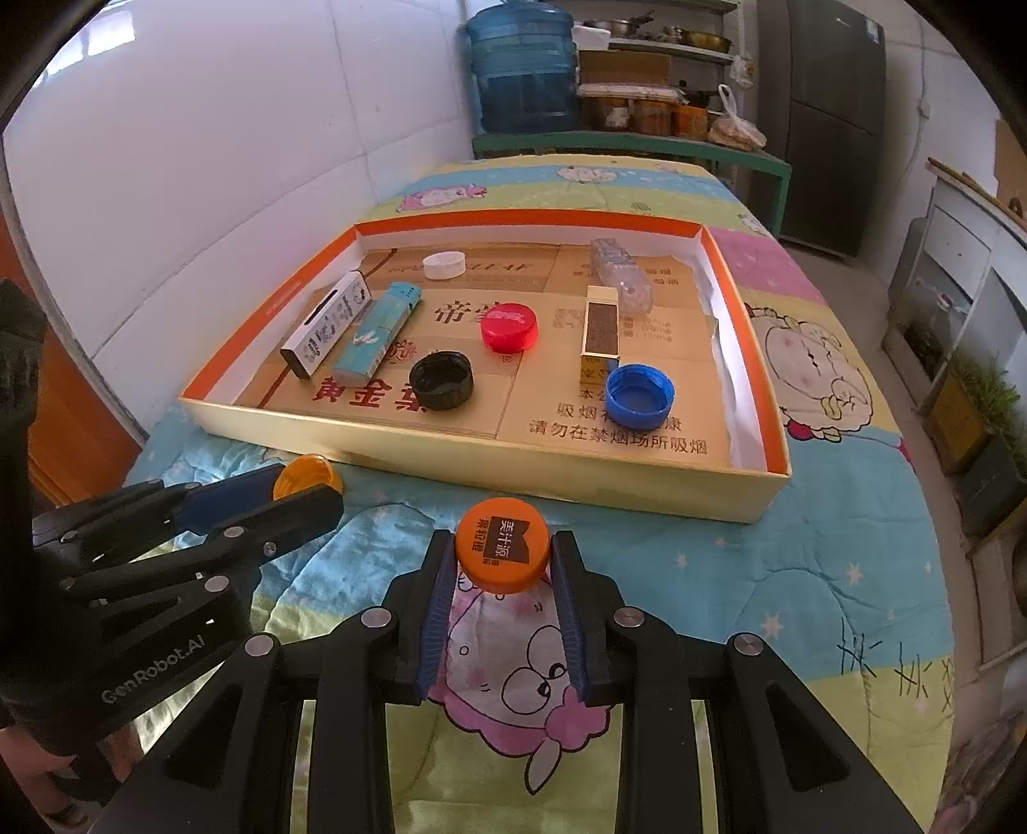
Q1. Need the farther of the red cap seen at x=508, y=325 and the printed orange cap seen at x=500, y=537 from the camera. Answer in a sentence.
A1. The farther one is the red cap.

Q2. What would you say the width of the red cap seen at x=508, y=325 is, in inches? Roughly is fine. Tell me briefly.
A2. roughly 1 inch

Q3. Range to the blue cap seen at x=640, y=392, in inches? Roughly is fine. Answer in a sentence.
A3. That's 7 inches.

